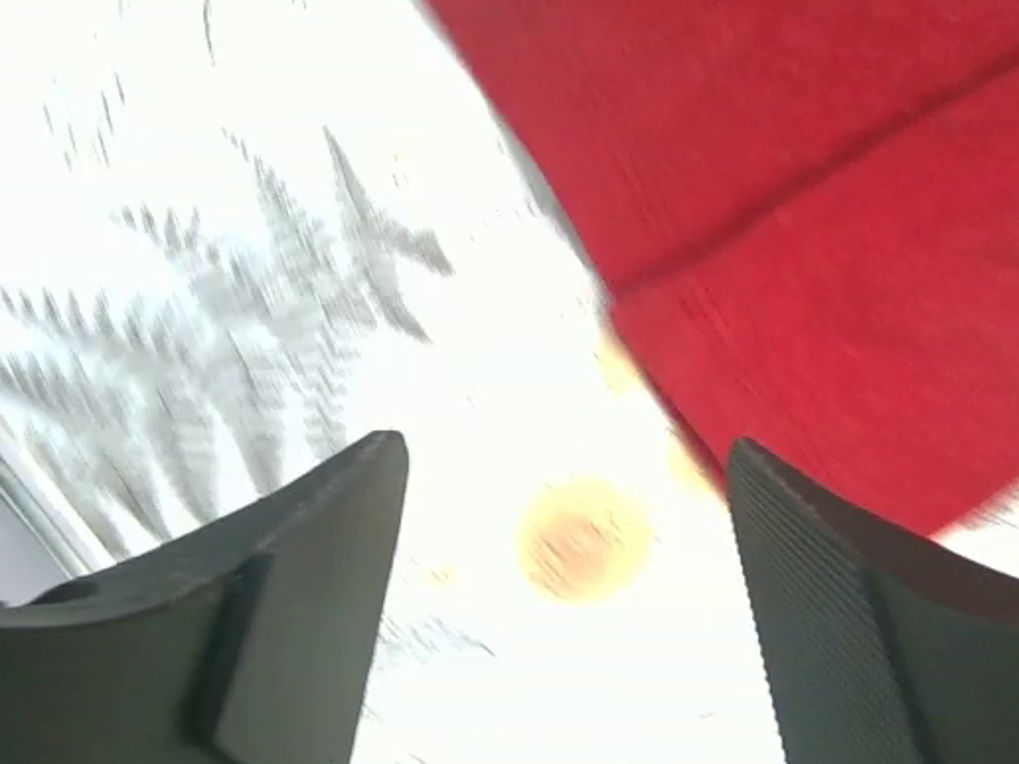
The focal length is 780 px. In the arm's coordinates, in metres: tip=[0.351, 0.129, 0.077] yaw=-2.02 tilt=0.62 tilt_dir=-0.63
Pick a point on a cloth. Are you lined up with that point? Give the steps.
Cloth: at (869, 139)
Spot straight below the gripper: (533, 365)
Gap right in the image ≈ 0.087 m
Gap up in the image ≈ 0.060 m
Image right, in the arm's axes = (cos(yaw), sin(yaw)) = (cos(-2.02), sin(-2.02)) = (-0.434, -0.901)
Image up, in the arm's axes = (-sin(yaw), cos(yaw)) = (0.901, -0.434)
Move = gap right × image right + gap up × image up = 0.087 × (-0.434, -0.901) + 0.060 × (0.901, -0.434) = (0.016, -0.104) m
Goal = tip + move = (0.351, 0.129) + (0.016, -0.104) = (0.367, 0.025) m
Distance to move = √(0.016² + (-0.104)²) = 0.105 m
Lined up (within 0.02 m)? 0.105 ≥ 0.02, so no
